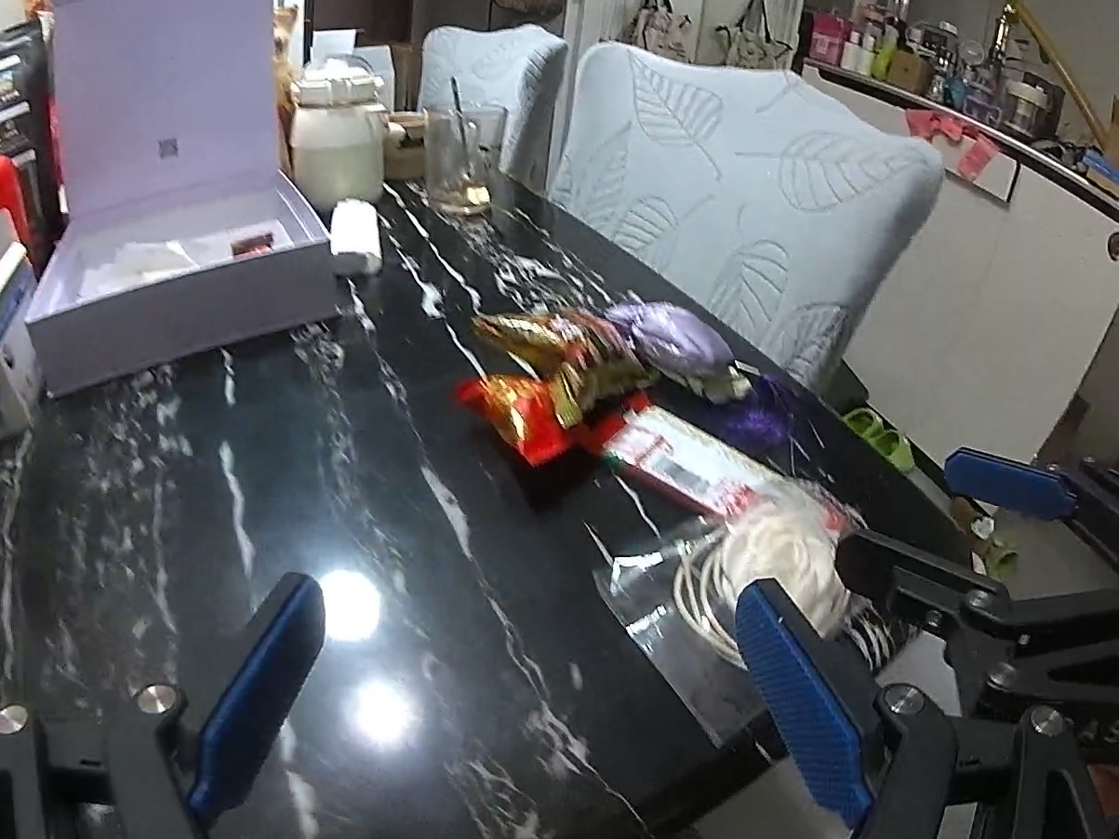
Input: If this image were projected onto a thin screen and watched from in front of the screen, would the lilac pouch appear to the right or left of the white jar?
Output: Right.
Input: To reach the white jar from the image centre, should the gripper move away from or towards the image's right edge?
Output: Away from.
Input: Suppose a depth sensor's output is colored so far things are bright and near things are dark. Which of the lilac pouch or the white jar shows up brighter?
Output: The white jar.
